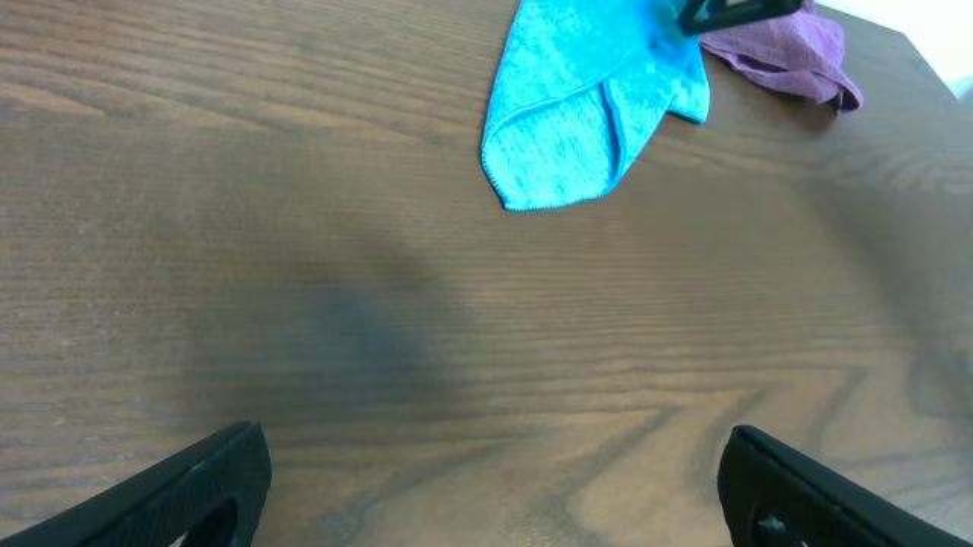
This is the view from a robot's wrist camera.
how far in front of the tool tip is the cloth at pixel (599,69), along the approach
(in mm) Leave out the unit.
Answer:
361
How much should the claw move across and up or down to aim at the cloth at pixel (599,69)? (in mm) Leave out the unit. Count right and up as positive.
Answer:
[+89, +46]
